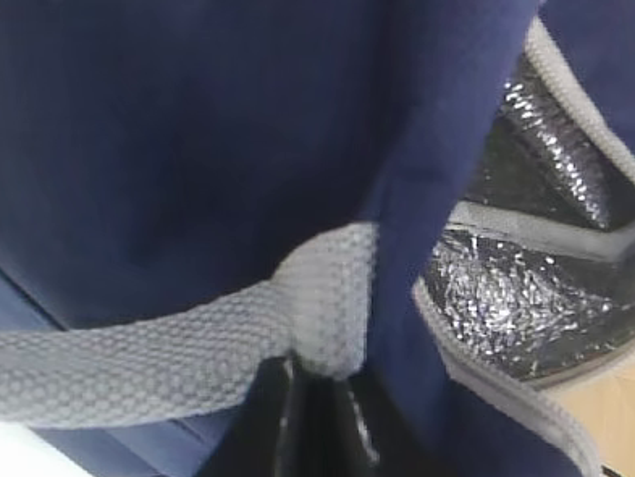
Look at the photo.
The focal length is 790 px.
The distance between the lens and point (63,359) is 110 mm.
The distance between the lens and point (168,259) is 137 mm.
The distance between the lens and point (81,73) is 136 mm.
